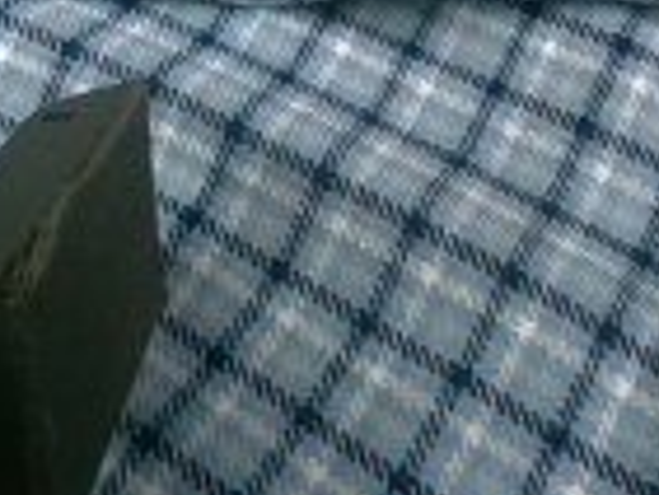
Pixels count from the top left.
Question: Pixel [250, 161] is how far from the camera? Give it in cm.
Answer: Around 11.2 cm.

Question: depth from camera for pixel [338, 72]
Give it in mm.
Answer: Somewhere near 115 mm.

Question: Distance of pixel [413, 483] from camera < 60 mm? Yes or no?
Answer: no

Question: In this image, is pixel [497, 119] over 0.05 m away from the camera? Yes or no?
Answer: yes

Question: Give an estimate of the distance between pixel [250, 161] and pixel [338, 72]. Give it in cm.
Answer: They're about 1.5 cm apart.

